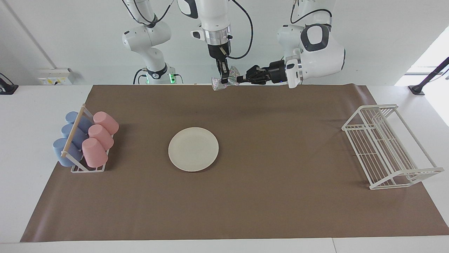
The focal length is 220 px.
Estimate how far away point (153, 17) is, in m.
1.047
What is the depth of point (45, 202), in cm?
84.4
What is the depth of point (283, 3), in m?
1.497
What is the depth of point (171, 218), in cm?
82.4
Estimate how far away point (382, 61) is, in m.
1.943
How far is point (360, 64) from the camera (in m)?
1.965
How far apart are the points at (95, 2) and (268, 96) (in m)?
1.311
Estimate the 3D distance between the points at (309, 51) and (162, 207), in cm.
77.3
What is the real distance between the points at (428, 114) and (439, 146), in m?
0.204
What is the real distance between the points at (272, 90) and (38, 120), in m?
1.223
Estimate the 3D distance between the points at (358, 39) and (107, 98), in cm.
191.7
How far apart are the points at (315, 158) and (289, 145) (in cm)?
12.5
